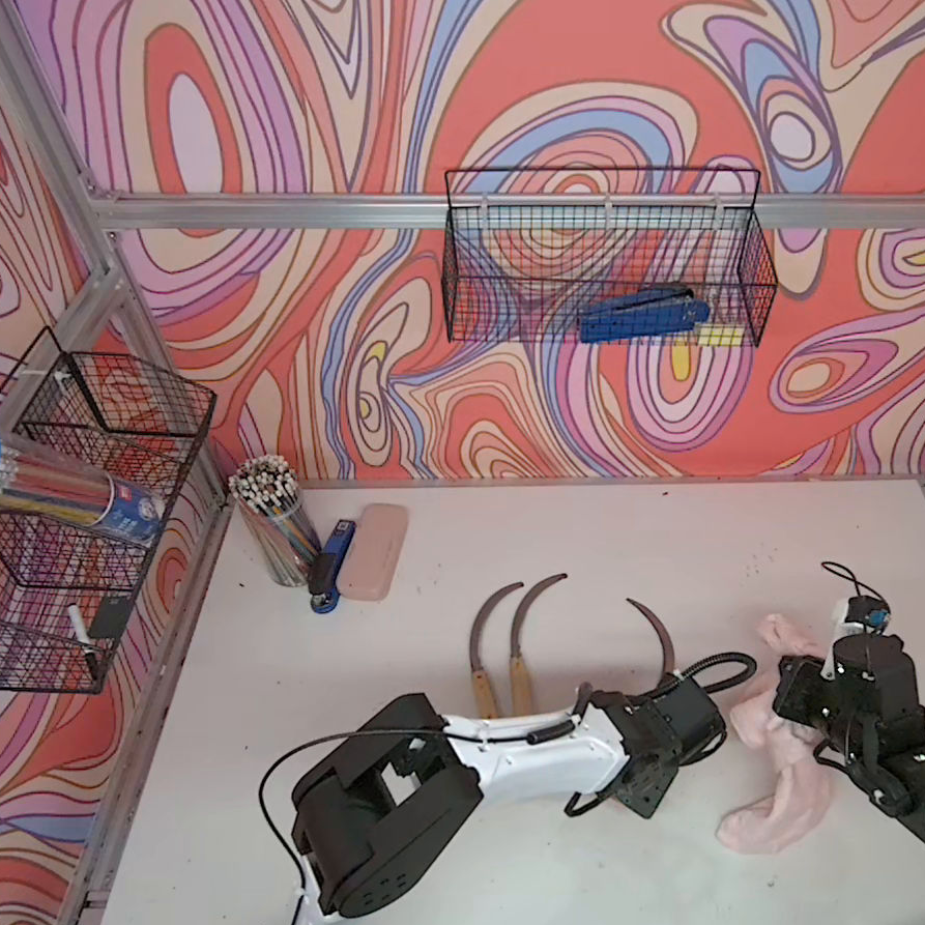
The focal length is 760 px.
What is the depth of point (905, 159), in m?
0.891
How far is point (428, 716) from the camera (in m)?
0.521
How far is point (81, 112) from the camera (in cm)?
83.6
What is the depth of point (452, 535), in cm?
115.9
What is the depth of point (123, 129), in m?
0.851
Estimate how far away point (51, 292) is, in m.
0.861
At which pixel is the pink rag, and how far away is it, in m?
(799, 808), 0.823 m
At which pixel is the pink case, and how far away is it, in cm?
(373, 553), 109.8 cm
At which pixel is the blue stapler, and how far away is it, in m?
(343, 532), 1.112 m
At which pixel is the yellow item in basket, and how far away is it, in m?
(728, 338), 0.863 m
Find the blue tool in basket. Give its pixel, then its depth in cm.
(655, 312), 92.4 cm
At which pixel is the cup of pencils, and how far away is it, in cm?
(266, 492), 96.6 cm
